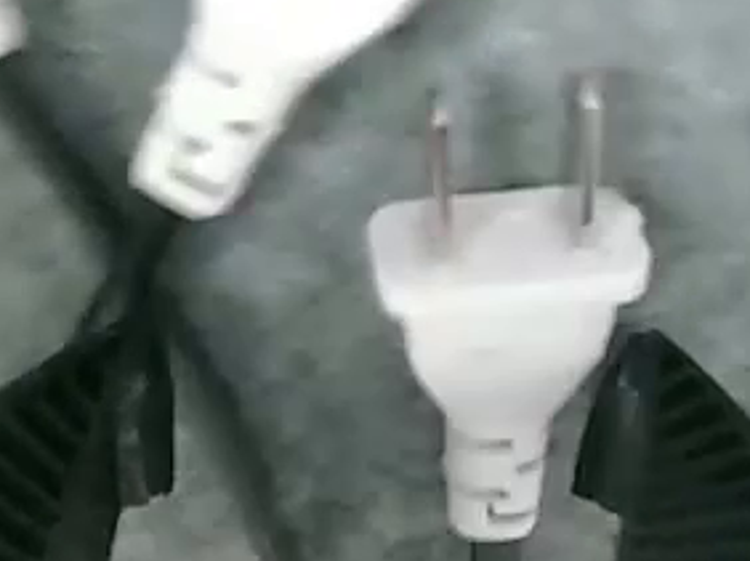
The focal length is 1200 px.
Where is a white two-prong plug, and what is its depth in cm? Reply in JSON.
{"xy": [503, 285], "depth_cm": 13.2}
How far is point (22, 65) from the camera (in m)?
0.137
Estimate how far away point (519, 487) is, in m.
0.146
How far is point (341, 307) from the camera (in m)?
0.146
